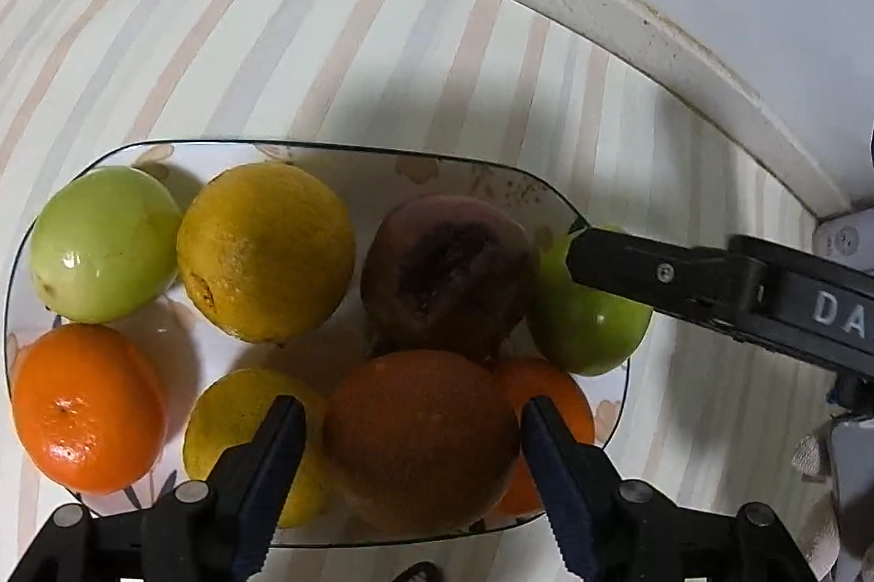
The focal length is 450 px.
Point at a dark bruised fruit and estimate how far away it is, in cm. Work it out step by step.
Pixel: (448, 274)
Endpoints: (361, 271), (534, 283)
Apparent size = sqrt((534 - 361)^2 + (283 - 271)^2) = 173 px
Real size: about 5.7 cm
Distance from the camera = focal length * real size / apparent size = 450 * 5.7 / 173 = 14.8 cm
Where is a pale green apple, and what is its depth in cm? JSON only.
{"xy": [105, 241], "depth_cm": 11.9}
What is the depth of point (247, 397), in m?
0.132
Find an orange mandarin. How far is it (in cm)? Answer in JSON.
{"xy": [86, 405], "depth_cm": 11.4}
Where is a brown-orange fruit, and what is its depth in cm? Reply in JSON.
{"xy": [420, 441], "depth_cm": 9.2}
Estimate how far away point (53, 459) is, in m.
0.109
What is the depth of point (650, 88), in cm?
26.4
